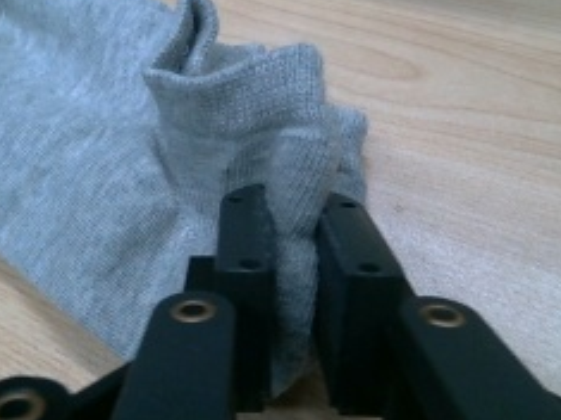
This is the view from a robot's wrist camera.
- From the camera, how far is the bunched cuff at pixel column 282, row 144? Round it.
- roughly 10 cm
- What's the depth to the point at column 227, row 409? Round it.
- roughly 5 cm
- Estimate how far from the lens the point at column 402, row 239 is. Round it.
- roughly 12 cm
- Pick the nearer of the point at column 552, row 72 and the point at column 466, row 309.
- the point at column 466, row 309
